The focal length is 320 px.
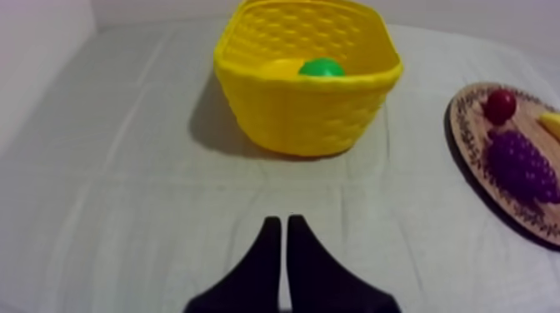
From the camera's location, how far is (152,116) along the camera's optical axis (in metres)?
0.42

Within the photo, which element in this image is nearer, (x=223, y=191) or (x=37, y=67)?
(x=223, y=191)

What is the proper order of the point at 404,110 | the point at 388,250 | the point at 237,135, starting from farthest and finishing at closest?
the point at 404,110
the point at 237,135
the point at 388,250

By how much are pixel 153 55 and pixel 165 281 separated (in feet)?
1.37

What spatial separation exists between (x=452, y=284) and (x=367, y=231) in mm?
101

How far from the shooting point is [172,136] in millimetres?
391

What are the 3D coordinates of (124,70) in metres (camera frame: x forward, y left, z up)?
(0.498, 0.269, 0.154)

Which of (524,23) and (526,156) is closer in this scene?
(526,156)

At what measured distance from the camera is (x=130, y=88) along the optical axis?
0.46 m

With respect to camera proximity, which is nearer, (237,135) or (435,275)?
(435,275)

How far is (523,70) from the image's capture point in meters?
0.54

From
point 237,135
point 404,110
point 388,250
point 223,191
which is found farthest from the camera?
point 404,110

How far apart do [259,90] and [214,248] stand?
0.15m

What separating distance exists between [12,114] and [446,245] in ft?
2.09

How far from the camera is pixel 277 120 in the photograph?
31.5 cm

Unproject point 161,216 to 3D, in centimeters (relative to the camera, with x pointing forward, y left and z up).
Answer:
(31.1, 12.1, -5.9)

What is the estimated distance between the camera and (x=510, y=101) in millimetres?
383

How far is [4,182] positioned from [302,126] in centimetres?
41.8

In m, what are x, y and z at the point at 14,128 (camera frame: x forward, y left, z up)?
(0.397, 0.438, 0.051)

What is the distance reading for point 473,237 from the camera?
291 mm

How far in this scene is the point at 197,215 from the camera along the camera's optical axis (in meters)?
0.31

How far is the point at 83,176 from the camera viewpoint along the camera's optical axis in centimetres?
34.5

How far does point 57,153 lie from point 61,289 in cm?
20.6
